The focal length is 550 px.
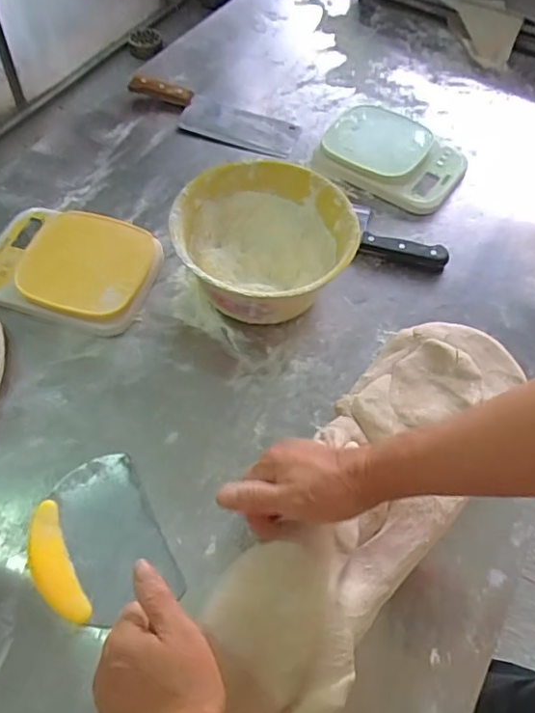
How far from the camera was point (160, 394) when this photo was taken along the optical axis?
23.11 inches

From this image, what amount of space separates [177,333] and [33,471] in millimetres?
212

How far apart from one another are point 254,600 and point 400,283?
423 millimetres

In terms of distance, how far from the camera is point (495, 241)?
2.411 ft

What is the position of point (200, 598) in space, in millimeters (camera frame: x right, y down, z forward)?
(-59, 212, 482)

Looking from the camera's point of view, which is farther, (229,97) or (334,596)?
(229,97)

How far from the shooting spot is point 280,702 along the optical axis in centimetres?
41.3

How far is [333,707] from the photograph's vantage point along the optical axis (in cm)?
42.4

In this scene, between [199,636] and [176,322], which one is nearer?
[199,636]

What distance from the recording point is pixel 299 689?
42.0 cm

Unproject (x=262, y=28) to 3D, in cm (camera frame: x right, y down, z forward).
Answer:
(-0.9, -60.5, 103.2)

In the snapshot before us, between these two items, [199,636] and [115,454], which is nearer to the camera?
[199,636]

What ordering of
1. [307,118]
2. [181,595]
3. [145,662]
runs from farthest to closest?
[307,118] > [181,595] > [145,662]

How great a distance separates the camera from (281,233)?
0.674 m

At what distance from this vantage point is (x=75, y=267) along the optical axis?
0.655 metres

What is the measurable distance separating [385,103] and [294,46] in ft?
0.687

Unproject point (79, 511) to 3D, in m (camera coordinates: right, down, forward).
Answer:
(-0.178, 0.147, 0.519)

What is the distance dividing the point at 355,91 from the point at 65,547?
2.668 feet

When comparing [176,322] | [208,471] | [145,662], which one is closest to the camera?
[145,662]

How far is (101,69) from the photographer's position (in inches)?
85.30

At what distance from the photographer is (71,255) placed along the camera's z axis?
0.665 metres

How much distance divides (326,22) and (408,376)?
0.785 m

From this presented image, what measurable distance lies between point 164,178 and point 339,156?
247 mm
